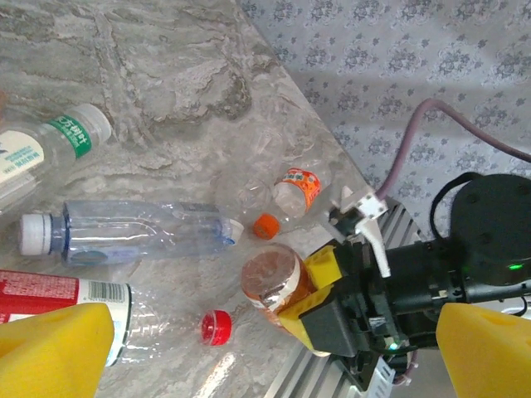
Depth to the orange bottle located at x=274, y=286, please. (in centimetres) 27.2 centimetres
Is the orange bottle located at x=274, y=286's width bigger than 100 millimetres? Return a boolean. False
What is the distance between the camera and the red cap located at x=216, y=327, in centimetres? 29.9 centimetres
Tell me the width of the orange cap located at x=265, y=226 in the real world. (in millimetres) 30 millimetres
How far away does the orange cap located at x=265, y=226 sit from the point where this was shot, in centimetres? 40.7 centimetres
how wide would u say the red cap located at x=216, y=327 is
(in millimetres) 29 millimetres
